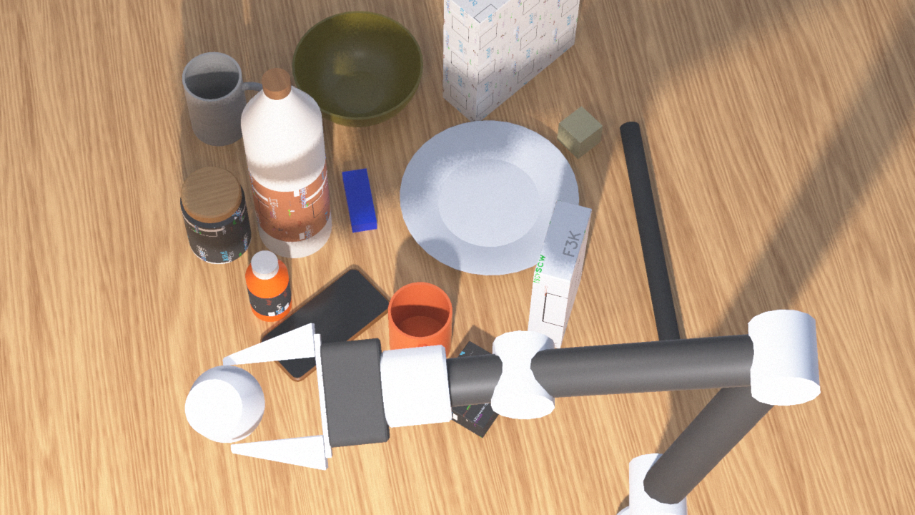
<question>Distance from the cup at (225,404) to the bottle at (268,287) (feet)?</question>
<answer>1.3 feet</answer>
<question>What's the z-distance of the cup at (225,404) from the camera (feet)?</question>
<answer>5.4 feet</answer>
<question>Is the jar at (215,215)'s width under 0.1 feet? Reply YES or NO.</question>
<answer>NO</answer>
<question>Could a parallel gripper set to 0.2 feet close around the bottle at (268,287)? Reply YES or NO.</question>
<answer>YES</answer>
